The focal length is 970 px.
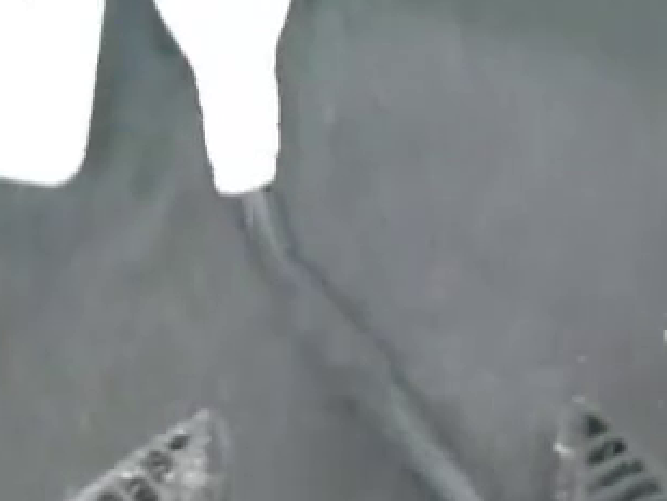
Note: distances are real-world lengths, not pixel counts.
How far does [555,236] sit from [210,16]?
61 millimetres

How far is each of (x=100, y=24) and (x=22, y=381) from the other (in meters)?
0.053

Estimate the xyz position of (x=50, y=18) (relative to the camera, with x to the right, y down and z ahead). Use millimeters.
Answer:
(-39, -32, 139)

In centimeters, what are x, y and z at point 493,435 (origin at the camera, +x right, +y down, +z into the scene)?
(2.6, 3.0, 15.4)

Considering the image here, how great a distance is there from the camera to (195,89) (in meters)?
0.143

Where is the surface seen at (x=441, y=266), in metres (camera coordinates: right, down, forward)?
(0.017, 0.003, 0.150)

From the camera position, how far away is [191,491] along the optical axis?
11.3cm

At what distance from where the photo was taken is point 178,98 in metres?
0.143

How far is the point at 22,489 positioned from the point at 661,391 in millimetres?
102

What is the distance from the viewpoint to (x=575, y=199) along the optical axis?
0.496ft

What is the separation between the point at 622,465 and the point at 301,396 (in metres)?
0.054

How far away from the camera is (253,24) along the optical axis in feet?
0.468

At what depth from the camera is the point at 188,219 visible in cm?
14.5

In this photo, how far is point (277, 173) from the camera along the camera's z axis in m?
0.145

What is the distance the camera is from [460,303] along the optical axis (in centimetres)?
15.1

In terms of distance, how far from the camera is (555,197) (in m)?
0.151

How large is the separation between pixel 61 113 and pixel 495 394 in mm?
78

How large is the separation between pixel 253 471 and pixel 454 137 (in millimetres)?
60
